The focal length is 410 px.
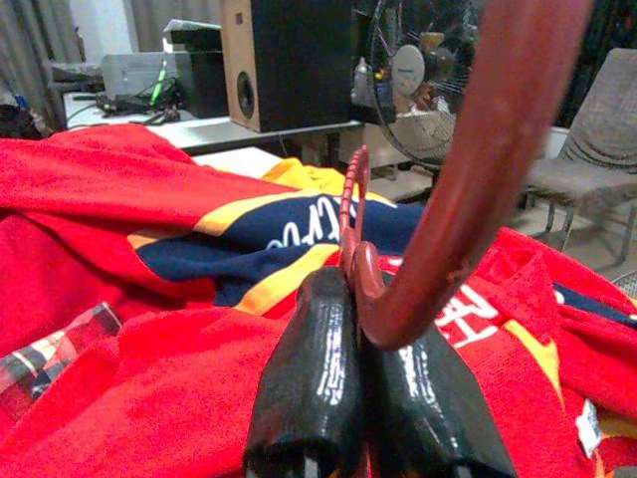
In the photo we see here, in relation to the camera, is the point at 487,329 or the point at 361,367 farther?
the point at 487,329

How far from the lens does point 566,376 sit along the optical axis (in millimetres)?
230

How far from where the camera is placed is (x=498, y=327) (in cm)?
21.6

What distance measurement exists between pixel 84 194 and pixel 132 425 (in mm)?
229

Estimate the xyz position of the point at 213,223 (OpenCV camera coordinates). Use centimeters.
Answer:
(-7.8, -1.1, 29.3)

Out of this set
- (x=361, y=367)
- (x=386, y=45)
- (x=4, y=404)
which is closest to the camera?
(x=361, y=367)

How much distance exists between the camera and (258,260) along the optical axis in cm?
27.0

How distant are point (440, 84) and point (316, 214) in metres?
0.68

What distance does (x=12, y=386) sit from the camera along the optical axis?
0.706ft

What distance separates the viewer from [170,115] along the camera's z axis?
45.25 inches

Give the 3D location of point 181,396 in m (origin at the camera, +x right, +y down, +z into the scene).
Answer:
(-0.053, 0.060, 0.152)

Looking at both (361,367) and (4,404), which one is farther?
(4,404)

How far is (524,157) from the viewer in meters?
0.05

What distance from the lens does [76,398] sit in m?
0.19

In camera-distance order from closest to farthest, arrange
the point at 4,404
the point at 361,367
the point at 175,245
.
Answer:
the point at 361,367
the point at 4,404
the point at 175,245

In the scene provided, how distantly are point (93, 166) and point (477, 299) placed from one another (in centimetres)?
33.0

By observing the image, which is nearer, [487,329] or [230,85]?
[487,329]

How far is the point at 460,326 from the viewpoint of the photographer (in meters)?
0.21

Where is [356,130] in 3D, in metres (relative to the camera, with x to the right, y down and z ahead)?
(0.100, -0.304, 1.133)

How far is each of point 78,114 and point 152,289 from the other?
4.171ft

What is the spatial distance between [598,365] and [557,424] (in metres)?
0.09

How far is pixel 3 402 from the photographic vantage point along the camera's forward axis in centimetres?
20.9

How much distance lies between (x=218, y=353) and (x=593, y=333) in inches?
8.92
